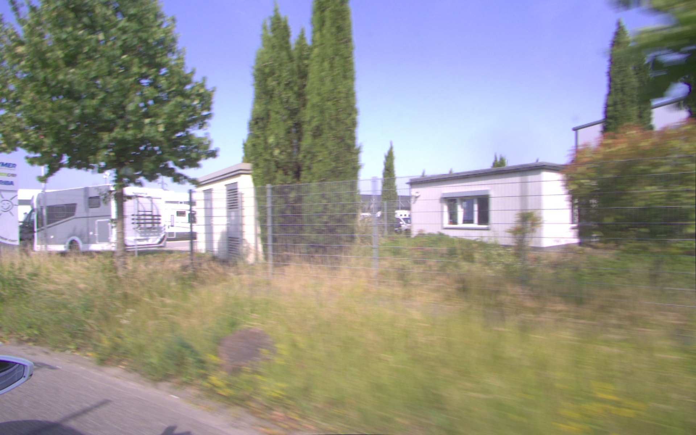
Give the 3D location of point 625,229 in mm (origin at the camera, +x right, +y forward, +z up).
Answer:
(4057, 5205, -73)

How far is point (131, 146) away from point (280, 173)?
3.54 m

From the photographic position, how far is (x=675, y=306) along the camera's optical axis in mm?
4888

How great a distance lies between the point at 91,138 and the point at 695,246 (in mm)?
8654

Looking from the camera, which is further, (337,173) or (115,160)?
(337,173)

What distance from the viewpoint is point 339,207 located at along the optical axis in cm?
790

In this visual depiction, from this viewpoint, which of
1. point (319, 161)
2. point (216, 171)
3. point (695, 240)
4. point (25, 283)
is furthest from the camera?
point (216, 171)

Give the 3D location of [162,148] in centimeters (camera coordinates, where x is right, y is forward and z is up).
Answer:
(-274, 525, 108)

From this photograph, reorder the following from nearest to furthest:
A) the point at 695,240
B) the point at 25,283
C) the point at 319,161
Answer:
the point at 695,240 < the point at 25,283 < the point at 319,161

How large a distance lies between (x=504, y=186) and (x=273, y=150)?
8.99 metres

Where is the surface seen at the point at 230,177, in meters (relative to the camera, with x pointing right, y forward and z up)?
(-3.47, 10.49, 1.33)

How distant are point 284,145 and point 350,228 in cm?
242

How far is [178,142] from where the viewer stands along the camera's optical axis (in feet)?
20.9

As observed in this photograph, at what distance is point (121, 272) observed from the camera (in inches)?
225

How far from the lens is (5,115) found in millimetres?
4534

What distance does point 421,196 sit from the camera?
16481mm

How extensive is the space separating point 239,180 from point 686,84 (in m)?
9.30

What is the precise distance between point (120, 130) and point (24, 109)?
3.88ft

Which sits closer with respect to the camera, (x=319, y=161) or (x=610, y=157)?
(x=610, y=157)

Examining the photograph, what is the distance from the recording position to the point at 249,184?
984 cm

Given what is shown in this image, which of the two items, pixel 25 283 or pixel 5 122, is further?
pixel 25 283

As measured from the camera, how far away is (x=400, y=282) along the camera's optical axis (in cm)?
680

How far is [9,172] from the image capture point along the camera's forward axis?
14.1 metres
